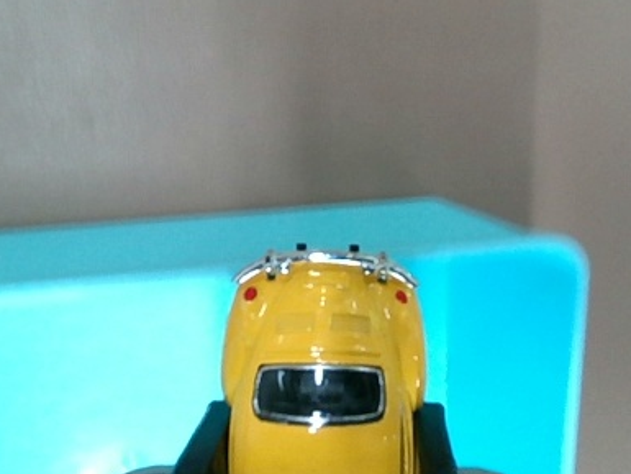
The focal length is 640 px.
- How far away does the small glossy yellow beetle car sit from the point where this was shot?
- about 12.7 cm
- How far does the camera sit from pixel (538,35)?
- about 26.3 cm
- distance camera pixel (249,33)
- about 24.6 cm
